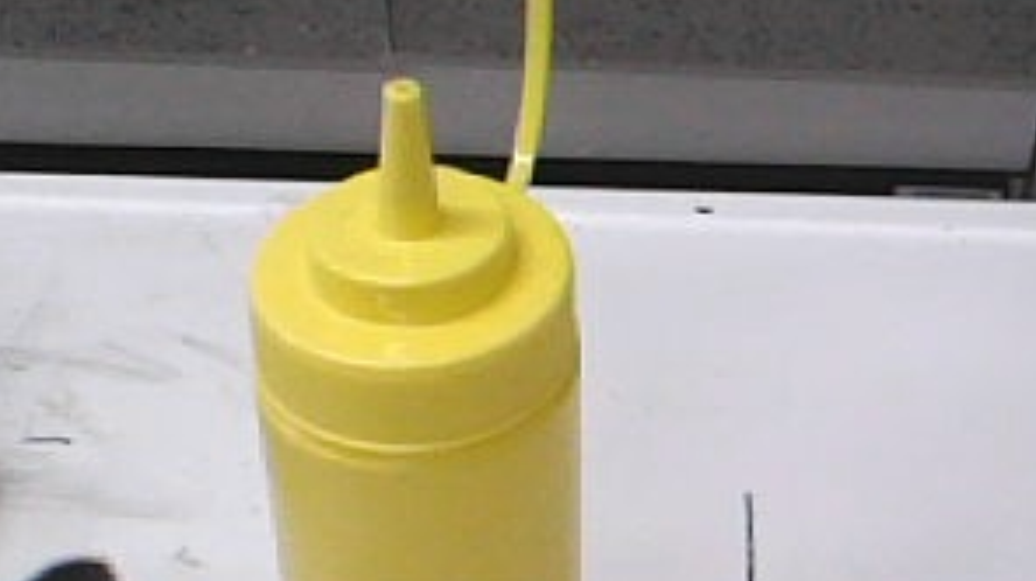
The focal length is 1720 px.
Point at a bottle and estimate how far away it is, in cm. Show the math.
Position in the image: (414, 292)
Edges: (262, 376), (580, 369)
Apparent size = sqrt((580 - 262)**2 + (376 - 369)**2) = 318 px
Physical size ~ 5.8 cm
Depth = focal length * physical size / apparent size = 1720 * 5.8 / 318 = 31.4 cm
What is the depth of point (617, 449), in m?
0.510
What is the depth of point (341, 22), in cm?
56.5
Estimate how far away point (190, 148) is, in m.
0.607
